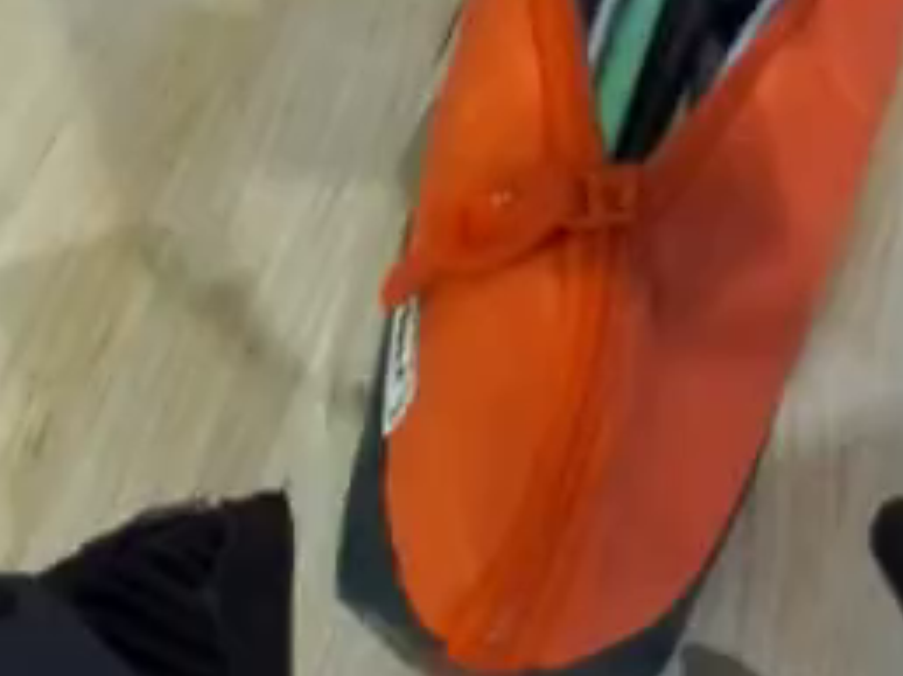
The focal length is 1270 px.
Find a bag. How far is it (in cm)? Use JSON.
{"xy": [607, 278], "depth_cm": 22.9}
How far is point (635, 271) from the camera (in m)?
0.232
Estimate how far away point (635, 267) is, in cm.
23.3
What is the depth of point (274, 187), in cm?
35.2
